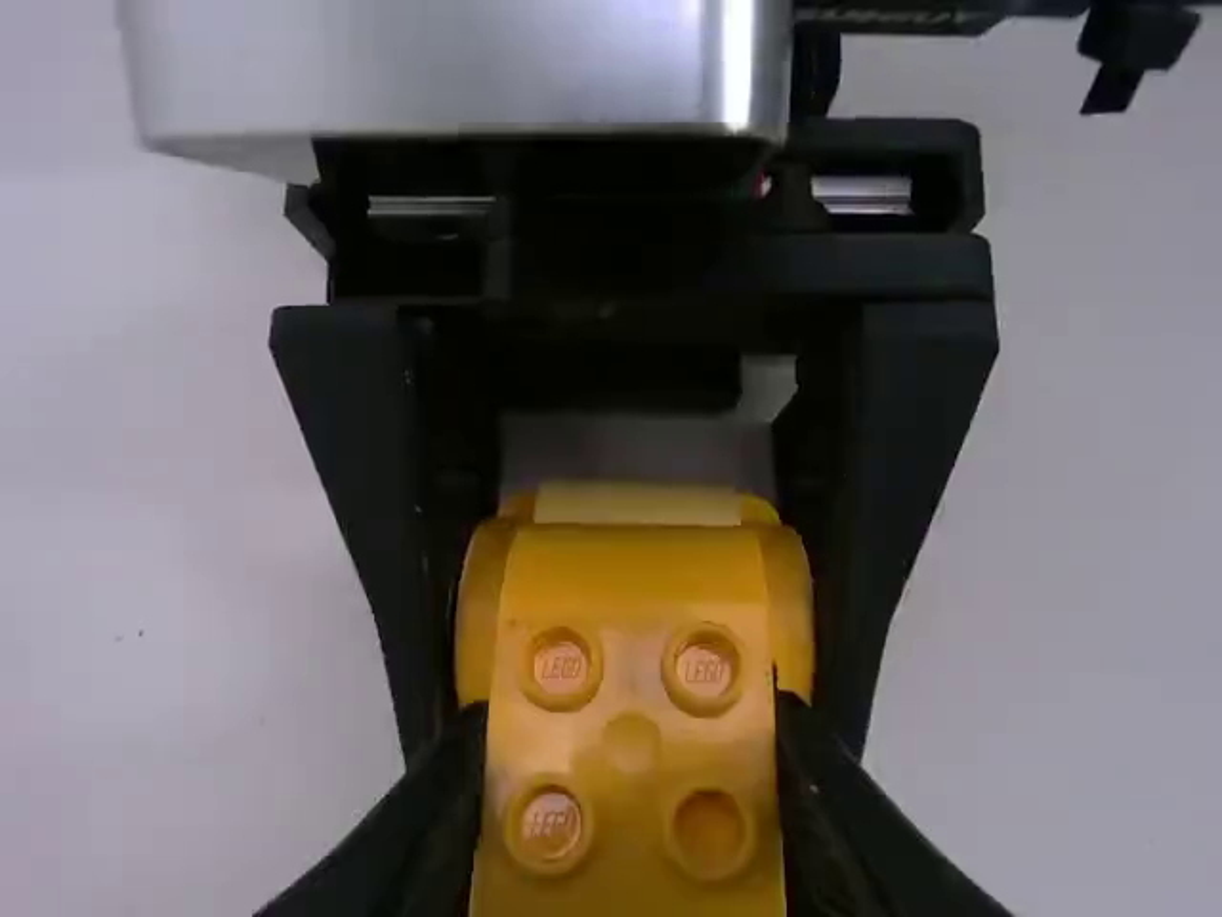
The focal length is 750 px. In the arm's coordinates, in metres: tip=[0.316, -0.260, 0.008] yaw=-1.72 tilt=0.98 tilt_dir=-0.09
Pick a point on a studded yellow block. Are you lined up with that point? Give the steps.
Studded yellow block: at (631, 746)
Going straight down, the gripper lands at: (631, 736)
Offset right in the image ≈ 0.002 m
Offset up in the image ≈ -0.004 m
Image right, in the arm's axes = (cos(yaw), sin(yaw)) = (cos(-1.72), sin(-1.72)) = (-0.149, -0.989)
Image up, in the arm's axes = (-sin(yaw), cos(yaw)) = (0.989, -0.149)
Move = offset right × image right + offset up × image up = 0.002 × (-0.149, -0.989) + (-0.004) × (0.989, -0.149) = (-0.004, -0.001) m
New position = tip + move = (0.316, -0.260) + (-0.004, -0.001) = (0.312, -0.261) m
Distance to move = √((-0.004)² + (-0.001)²) = 0.004 m
Lined up (within 0.02 m)? 0.004 < 0.02, so yes
